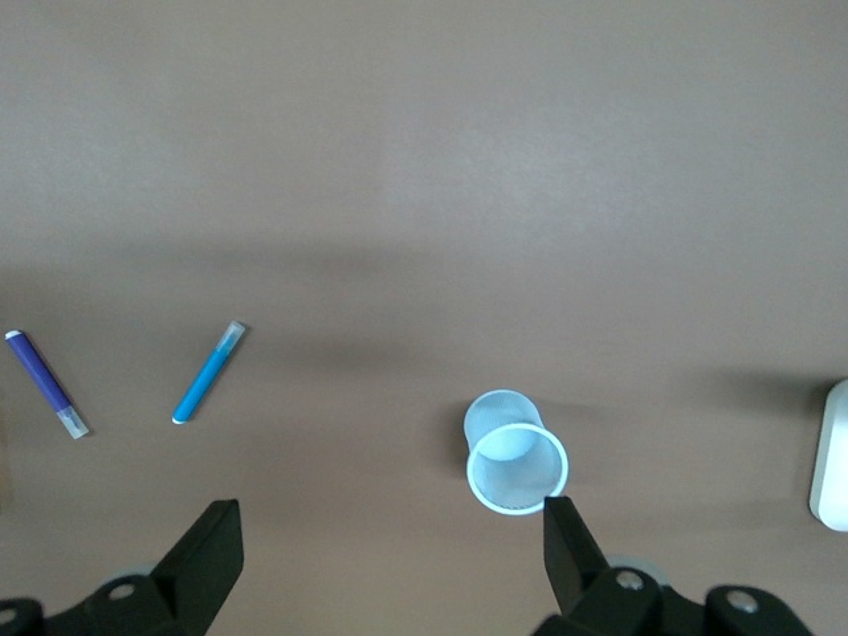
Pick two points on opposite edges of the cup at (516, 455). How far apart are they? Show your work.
True span ≈ 12.2 cm
Endpoints: (512, 391), (520, 514)
Span in pixels = √((520 − 512)² + (514 − 391)²) = 123 px
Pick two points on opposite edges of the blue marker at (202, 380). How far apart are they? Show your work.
True span ≈ 13.1 cm
Endpoints: (176, 423), (239, 323)
Span in pixels = √((239 − 176)² + (423 − 323)²) = 118 px
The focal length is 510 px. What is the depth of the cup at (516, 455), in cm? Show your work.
Depth = focal length × true span ÷ span in pixels = 510 × 12.2 ÷ 123 = 50.6 cm
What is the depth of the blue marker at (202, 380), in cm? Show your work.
Depth = focal length × true span ÷ span in pixels = 510 × 13.1 ÷ 118 = 56.6 cm
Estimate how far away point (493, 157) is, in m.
0.495
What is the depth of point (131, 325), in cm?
54.3
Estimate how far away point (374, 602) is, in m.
0.603
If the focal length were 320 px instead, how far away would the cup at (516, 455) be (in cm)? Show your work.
Depth = focal length × true span ÷ span in pixels = 320 × 12.2 ÷ 123 = 31.7 cm
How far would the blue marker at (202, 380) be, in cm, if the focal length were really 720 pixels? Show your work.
Depth = focal length × true span ÷ span in pixels = 720 × 13.1 ÷ 118 = 79.9 cm
